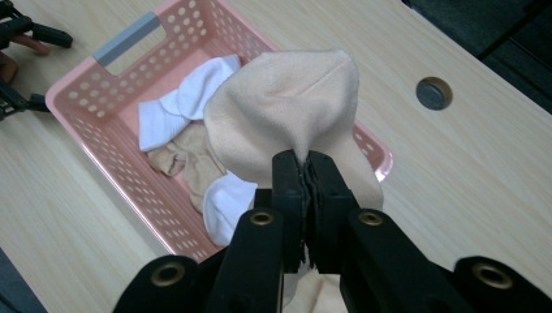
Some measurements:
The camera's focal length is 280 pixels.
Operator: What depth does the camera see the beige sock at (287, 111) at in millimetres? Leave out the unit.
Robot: 111
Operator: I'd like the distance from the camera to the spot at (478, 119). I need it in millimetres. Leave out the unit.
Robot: 365
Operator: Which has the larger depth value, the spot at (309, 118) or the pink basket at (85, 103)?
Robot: pink basket at (85, 103)
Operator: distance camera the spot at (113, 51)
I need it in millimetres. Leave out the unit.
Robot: 297
